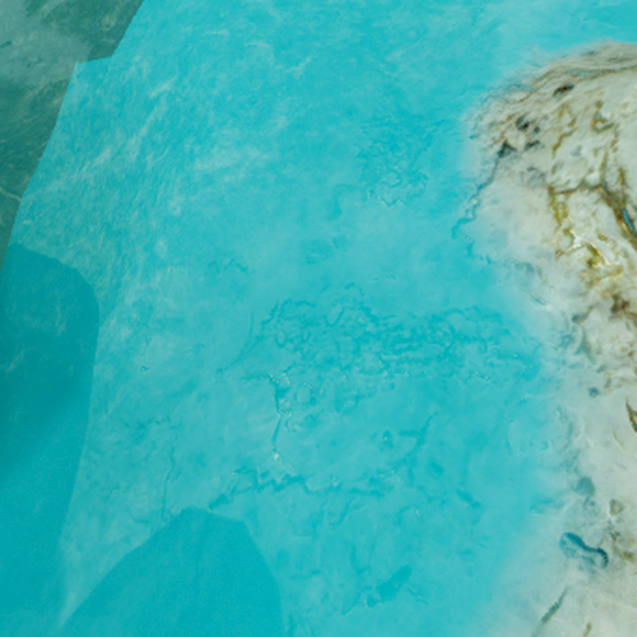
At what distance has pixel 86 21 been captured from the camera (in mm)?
18119

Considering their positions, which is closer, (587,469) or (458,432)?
(587,469)

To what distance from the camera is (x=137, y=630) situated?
5122 mm

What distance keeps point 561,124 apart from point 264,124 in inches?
126

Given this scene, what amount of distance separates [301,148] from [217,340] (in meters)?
2.21

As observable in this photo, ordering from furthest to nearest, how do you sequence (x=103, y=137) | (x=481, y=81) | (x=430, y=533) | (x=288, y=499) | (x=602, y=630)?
(x=103, y=137) → (x=481, y=81) → (x=288, y=499) → (x=430, y=533) → (x=602, y=630)

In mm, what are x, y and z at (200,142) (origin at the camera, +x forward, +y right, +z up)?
(6709, -1333, 2042)

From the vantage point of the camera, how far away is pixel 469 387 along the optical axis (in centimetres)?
492

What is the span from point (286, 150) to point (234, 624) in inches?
170

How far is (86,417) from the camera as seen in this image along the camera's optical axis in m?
6.63

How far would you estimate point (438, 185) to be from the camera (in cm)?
557

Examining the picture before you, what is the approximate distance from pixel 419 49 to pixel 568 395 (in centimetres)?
437

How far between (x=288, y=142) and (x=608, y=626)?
197 inches

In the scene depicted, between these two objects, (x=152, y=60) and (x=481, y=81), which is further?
(x=152, y=60)

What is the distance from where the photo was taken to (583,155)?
15.5ft

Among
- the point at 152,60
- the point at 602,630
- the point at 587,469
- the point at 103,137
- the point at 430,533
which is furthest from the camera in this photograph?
the point at 103,137

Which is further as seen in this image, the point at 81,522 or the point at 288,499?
the point at 81,522

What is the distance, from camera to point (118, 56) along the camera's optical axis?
835 centimetres

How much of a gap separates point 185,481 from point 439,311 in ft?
8.74

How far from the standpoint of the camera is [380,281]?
5.49 meters

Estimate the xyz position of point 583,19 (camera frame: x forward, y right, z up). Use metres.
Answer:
(6.33, 3.09, 3.48)

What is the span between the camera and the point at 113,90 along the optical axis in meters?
8.45

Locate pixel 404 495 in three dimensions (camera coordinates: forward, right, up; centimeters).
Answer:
(466, 66, -127)
